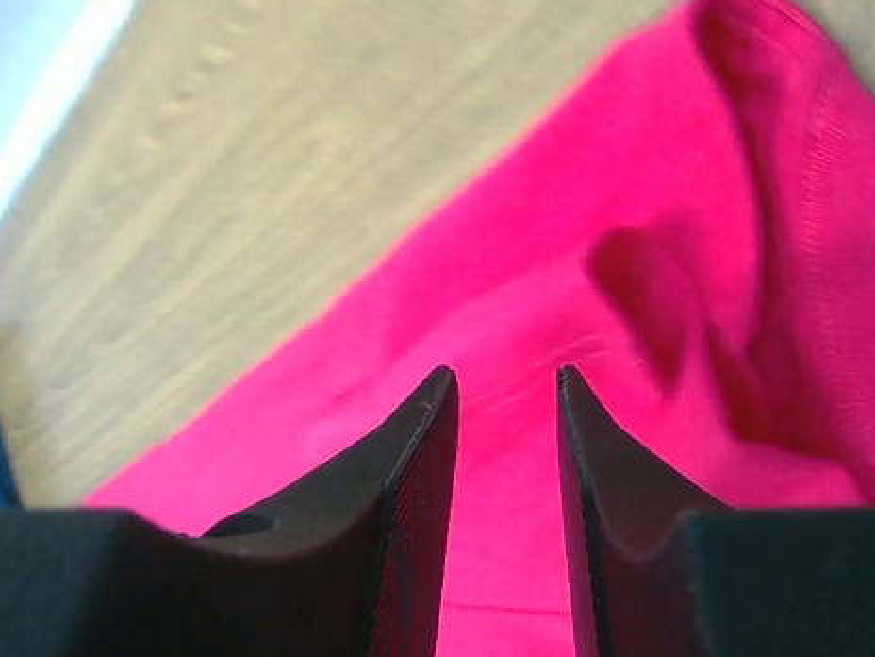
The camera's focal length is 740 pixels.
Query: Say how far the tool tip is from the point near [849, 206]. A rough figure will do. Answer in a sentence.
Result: The point near [849, 206] sits 9 cm from the gripper's fingertips.
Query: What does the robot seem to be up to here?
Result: Probably picking up or folding cloth
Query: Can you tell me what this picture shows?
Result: A dark two-fingered gripper is positioned over a bright pink piece of fabric lying with some folds on a light wooden surface.
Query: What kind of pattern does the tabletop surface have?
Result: Light wood grain
